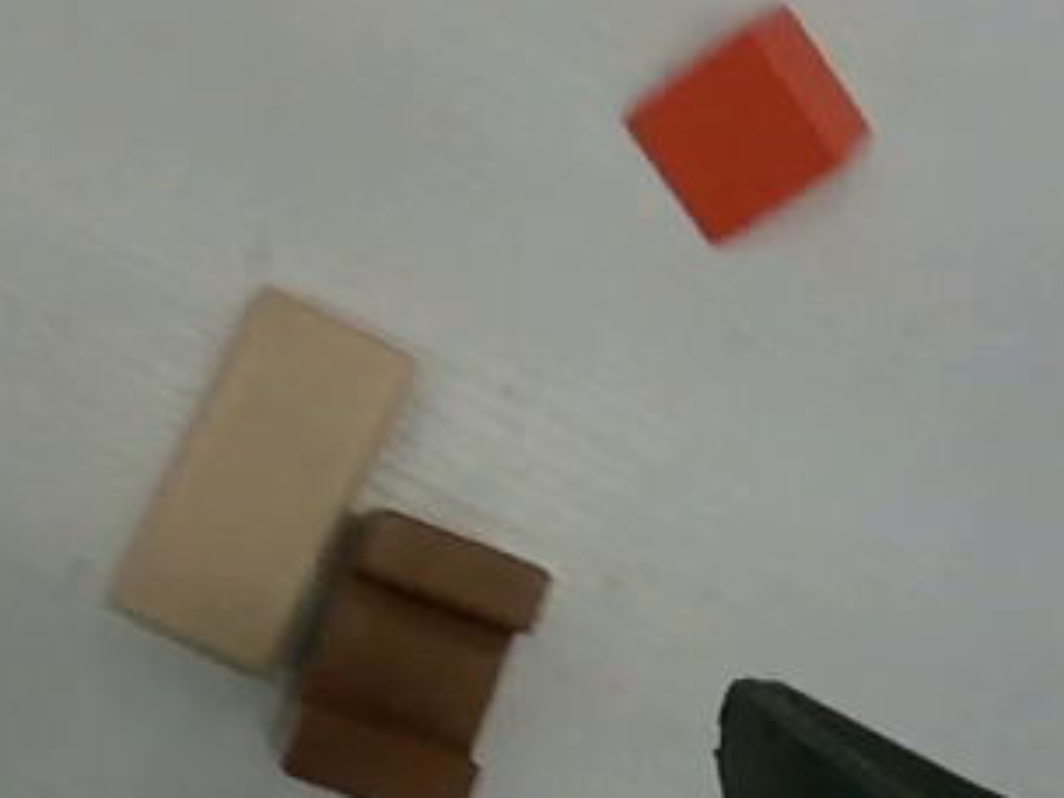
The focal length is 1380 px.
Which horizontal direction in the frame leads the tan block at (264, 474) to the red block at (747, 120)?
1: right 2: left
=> 1
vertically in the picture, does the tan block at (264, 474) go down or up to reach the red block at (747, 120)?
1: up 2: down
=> 1
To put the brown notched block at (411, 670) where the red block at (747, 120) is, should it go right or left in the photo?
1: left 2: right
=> 2
